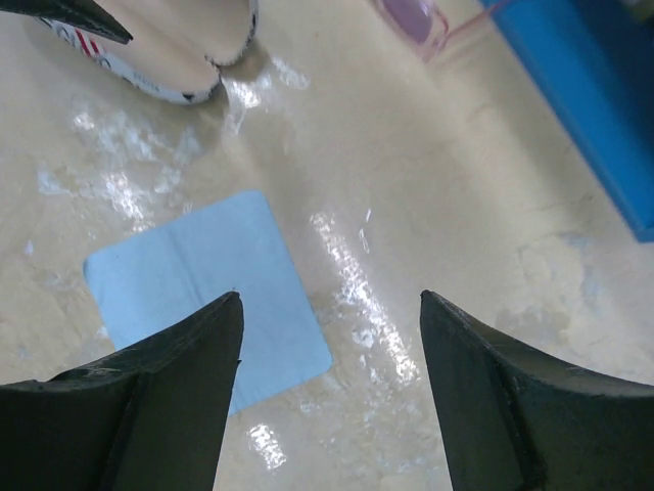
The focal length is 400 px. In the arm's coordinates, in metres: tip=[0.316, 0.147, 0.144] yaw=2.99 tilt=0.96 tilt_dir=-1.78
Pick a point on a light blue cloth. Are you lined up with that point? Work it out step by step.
Light blue cloth: at (153, 278)
Where the gripper would land, going straight down: (317, 292)
Error right in the picture ≈ -0.114 m
Error up in the picture ≈ 0.009 m
Picture right, in the arm's axes = (cos(yaw), sin(yaw)) = (cos(2.99), sin(2.99)) = (-0.989, 0.151)
Picture up, in the arm's axes = (-sin(yaw), cos(yaw)) = (-0.151, -0.989)
Move = error right · picture right + error up · picture up = -0.114 · (-0.989, 0.151) + 0.009 · (-0.151, -0.989) = (0.111, -0.026) m
New position = tip + move = (0.316, 0.147) + (0.111, -0.026) = (0.427, 0.121) m
Length of the move = √(0.111² + (-0.026)²) = 0.114 m
Lined up (within 0.02 m)? 0.114 ≥ 0.02, so no
